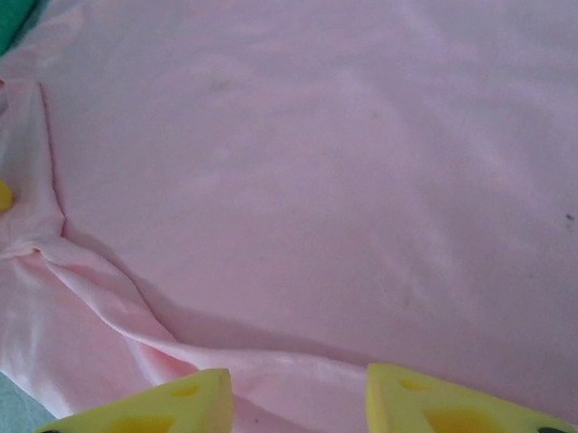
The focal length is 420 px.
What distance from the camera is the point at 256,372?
183mm

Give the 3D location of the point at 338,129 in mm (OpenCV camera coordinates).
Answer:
(26, -45, 219)

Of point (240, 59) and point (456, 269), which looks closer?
point (456, 269)

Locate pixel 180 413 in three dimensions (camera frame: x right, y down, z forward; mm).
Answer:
(-18, 33, 70)

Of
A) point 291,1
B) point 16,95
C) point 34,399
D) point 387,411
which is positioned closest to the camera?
point 387,411

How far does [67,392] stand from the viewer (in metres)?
0.221

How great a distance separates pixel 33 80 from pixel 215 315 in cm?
30.9

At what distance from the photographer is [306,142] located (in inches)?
8.80

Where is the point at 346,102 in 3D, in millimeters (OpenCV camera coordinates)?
(31, -60, 223)

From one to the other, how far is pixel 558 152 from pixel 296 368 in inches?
5.51

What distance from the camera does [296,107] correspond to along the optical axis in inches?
9.30

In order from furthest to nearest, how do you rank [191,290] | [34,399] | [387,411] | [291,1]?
[291,1] → [34,399] → [191,290] → [387,411]

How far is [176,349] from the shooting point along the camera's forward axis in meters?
0.197

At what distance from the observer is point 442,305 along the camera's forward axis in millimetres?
163

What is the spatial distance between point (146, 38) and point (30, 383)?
0.255 m

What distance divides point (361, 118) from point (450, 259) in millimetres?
87

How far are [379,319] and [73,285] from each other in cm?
17.3

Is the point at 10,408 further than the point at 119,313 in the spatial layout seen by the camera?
Yes

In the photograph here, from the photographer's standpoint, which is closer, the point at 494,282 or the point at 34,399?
the point at 494,282

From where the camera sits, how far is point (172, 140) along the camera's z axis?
26.8 cm

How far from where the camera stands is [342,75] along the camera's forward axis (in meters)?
0.231

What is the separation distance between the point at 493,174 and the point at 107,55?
0.311 m

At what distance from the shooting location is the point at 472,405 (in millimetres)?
70
